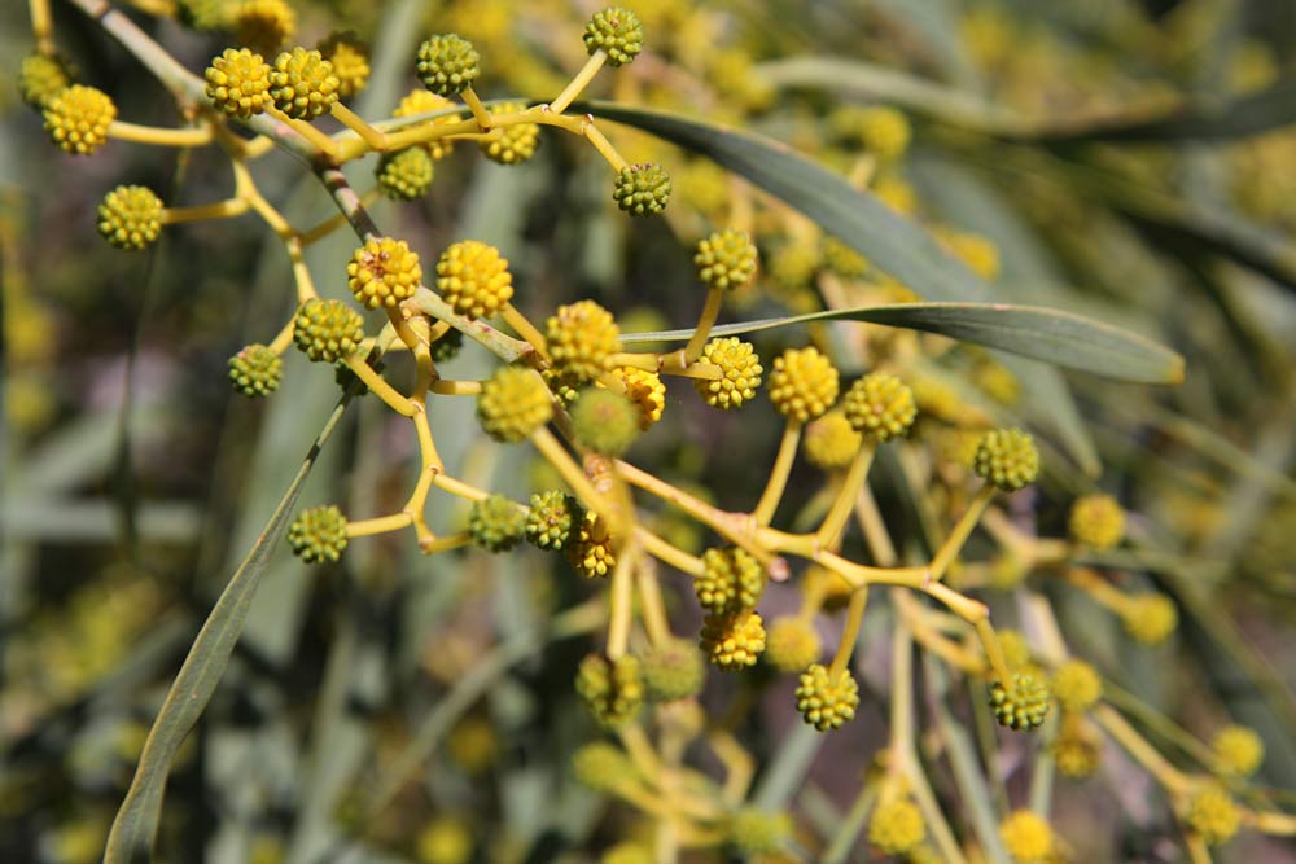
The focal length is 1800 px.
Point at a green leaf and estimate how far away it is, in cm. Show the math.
Position in the image: (998, 334)
Endpoints: (625, 334), (1181, 358)
Apparent span = √((1181 − 625)² + (358 − 334)²) = 557 px
True span ≈ 4.5 cm
Depth = focal length × true span ÷ apparent span = 1800 × 4.5 ÷ 557 = 14.5 cm
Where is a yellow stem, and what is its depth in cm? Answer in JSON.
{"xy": [622, 601], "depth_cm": 13.6}
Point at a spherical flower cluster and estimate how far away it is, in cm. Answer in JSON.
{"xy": [474, 279], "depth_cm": 12.1}
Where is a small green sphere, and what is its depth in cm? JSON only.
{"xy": [880, 407], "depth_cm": 13.5}
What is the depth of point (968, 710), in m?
0.173
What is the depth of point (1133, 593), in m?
0.184
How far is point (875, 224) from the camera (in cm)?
15.9
